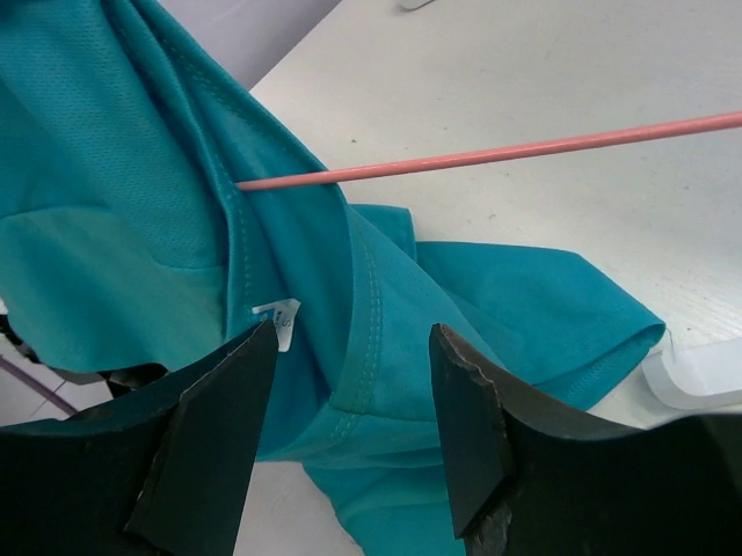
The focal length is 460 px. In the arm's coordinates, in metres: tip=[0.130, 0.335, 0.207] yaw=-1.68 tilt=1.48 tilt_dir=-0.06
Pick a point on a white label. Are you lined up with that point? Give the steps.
White label: at (282, 312)
Where the gripper would land if lowered vertically: (382, 364)
Gap right in the picture ~ -0.040 m
Gap up in the picture ~ 0.025 m
Picture right, in the arm's axes = (cos(yaw), sin(yaw)) = (cos(-1.68), sin(-1.68)) = (-0.109, -0.994)
Picture up, in the arm's axes = (-sin(yaw), cos(yaw)) = (0.994, -0.109)
Move = gap right * picture right + gap up * picture up = -0.040 * (-0.109, -0.994) + 0.025 * (0.994, -0.109) = (0.029, 0.037) m
Goal = tip + move = (0.130, 0.335) + (0.029, 0.037) = (0.159, 0.372) m
Distance to move = sqrt(0.029**2 + 0.037**2) = 0.047 m
Lined up (within 0.02 m)? 0.047 >= 0.02, so no
